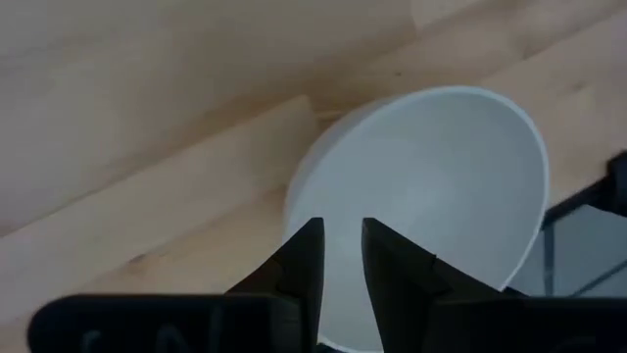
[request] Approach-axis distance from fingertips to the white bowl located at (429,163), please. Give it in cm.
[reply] Something like 10.4 cm.
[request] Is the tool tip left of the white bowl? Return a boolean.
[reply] True
